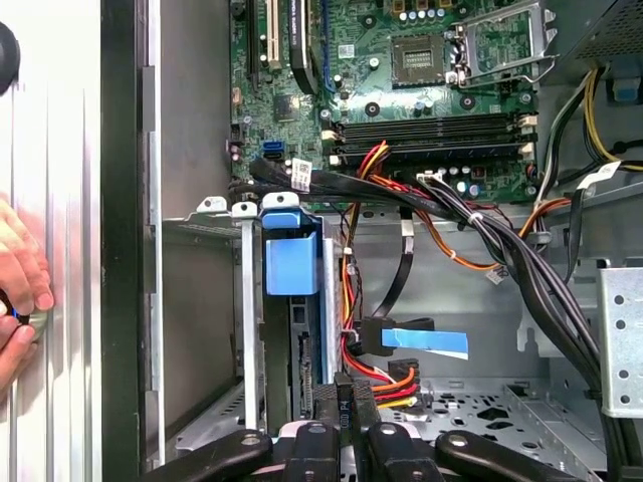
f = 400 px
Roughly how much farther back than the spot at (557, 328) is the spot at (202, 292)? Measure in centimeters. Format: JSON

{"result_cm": 8.2}

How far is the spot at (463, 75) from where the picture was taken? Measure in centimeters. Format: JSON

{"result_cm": 31.0}

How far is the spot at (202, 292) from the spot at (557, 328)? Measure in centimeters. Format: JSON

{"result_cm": 21.5}

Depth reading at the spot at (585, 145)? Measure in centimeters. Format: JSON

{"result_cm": 30.5}

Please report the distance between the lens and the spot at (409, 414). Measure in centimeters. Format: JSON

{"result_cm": 28.0}

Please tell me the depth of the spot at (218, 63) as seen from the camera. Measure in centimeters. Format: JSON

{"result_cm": 31.9}

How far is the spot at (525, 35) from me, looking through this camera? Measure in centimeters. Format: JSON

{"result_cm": 29.5}

